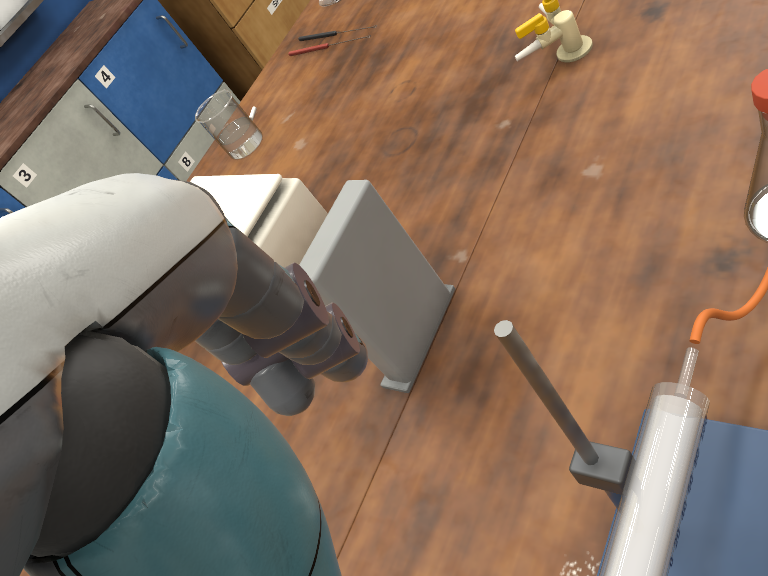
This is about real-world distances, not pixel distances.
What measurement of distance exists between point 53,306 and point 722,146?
0.768 meters

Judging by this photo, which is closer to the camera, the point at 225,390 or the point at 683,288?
the point at 225,390

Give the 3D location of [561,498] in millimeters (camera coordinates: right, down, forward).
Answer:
(151, 179, 599)

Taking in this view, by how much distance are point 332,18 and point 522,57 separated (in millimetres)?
569

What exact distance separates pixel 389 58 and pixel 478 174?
1.256ft

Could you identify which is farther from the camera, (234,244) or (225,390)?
(234,244)

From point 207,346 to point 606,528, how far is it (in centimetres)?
44.4

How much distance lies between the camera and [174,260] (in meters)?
0.123

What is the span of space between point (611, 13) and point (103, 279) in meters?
0.992

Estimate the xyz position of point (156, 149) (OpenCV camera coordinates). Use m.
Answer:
(-0.764, -0.465, 2.372)

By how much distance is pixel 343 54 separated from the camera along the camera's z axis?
1.261 meters

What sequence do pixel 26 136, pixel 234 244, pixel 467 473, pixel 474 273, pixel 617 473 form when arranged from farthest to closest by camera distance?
pixel 26 136
pixel 474 273
pixel 467 473
pixel 617 473
pixel 234 244

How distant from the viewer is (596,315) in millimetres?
688

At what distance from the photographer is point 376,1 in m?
1.321

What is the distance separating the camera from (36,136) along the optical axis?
205.9 cm

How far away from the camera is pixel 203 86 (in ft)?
8.199

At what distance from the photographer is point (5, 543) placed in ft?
0.250

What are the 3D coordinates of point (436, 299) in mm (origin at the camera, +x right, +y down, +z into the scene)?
(57, 13, 768)

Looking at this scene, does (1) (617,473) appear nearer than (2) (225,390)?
No

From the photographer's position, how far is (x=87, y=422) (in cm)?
8.7

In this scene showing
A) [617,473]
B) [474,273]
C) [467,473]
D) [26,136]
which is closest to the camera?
[617,473]

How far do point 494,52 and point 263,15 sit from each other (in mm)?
1751

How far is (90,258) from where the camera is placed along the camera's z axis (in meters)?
0.103
